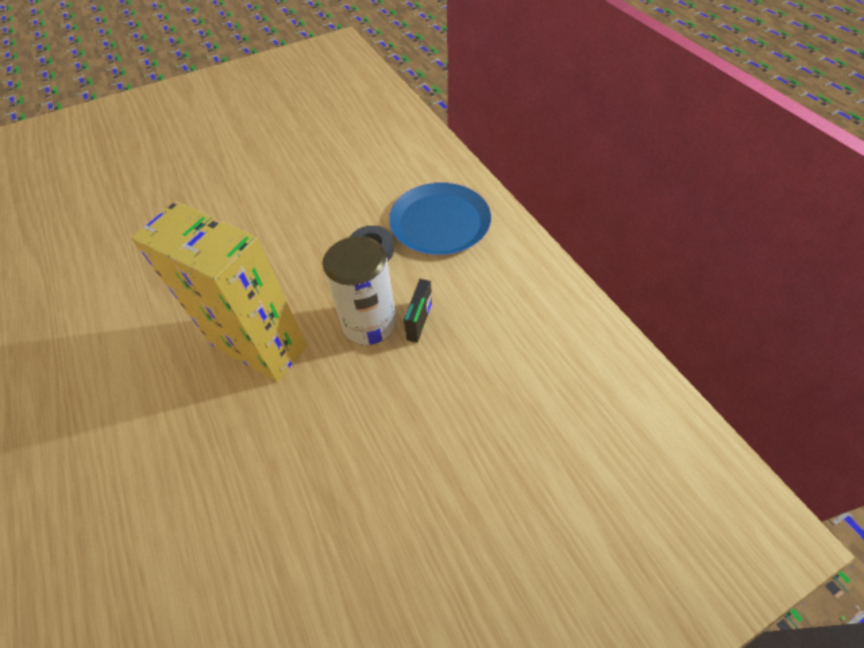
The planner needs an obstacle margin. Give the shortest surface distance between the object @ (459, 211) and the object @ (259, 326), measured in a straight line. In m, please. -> 0.187 meters
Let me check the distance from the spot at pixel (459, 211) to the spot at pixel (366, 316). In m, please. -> 0.255 meters
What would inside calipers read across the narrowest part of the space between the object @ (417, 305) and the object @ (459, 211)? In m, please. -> 0.068 meters
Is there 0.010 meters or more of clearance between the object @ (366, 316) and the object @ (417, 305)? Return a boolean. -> true
